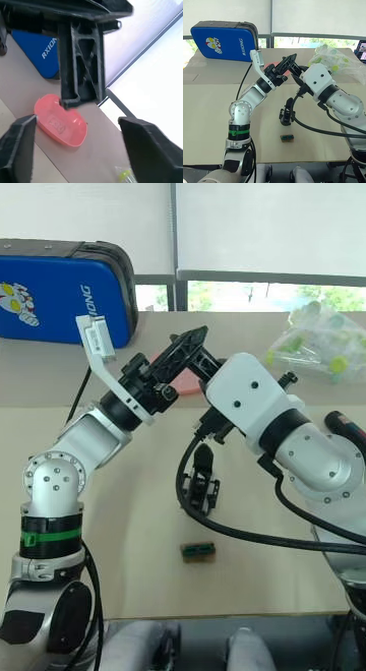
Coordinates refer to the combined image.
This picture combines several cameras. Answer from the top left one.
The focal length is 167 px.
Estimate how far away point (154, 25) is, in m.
0.773
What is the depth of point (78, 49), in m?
0.087
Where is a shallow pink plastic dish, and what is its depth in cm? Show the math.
Pixel: (61, 122)
Endpoints: (35, 103), (84, 139)
Span in pixels = √((84 - 35)² + (139 - 103)²) = 61 px
Physical span ≈ 15.2 cm
Depth = focal length × physical span / span in pixels = 167 × 15.2 / 61 = 41.6 cm
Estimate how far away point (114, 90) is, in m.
0.873
